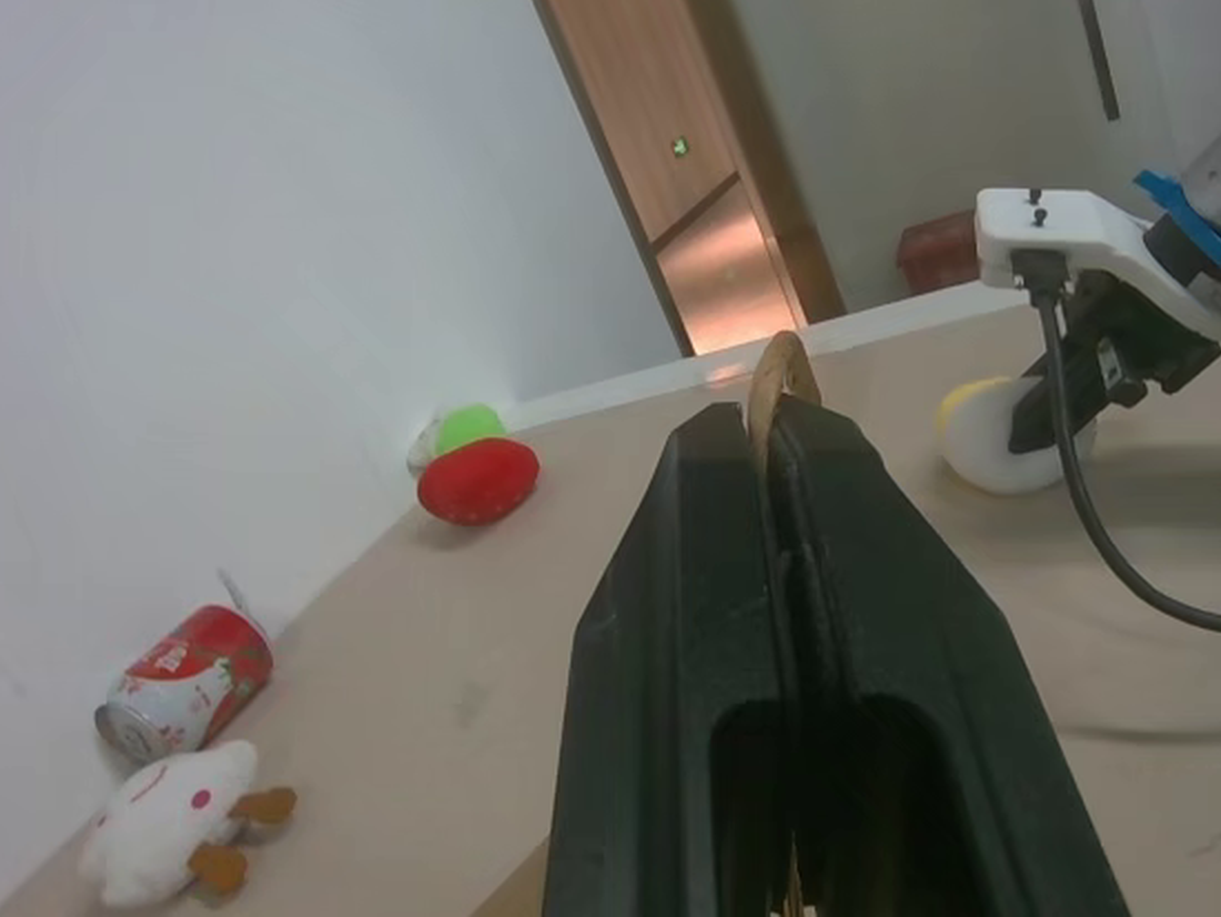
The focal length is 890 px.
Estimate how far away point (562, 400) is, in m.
0.919
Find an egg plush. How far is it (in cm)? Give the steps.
Position in the image: (165, 833)
Endpoints: (83, 854), (294, 801)
Size in pixels = sqrt((294 - 83)^2 + (854 - 801)^2) = 218 px
Physical size ≈ 9.8 cm
Distance from the camera = focal length * physical size / size in pixels = 890 * 9.8 / 218 = 40.0 cm
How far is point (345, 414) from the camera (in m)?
0.759
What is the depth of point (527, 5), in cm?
115.2
